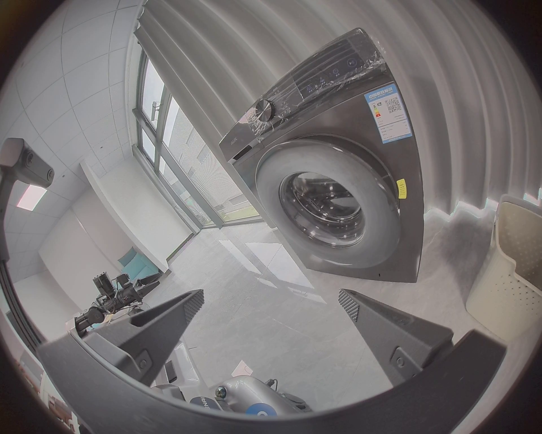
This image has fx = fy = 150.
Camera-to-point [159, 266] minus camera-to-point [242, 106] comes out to 5 feet.
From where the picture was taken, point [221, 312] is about 3 feet away.
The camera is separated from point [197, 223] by 12 feet.
